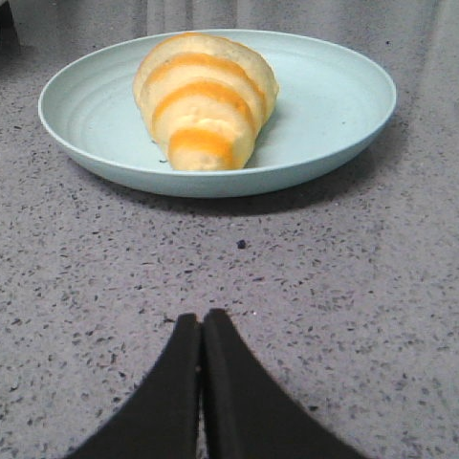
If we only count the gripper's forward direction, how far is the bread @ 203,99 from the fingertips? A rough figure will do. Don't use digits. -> five inches
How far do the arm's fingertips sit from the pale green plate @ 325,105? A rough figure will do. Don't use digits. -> nine inches
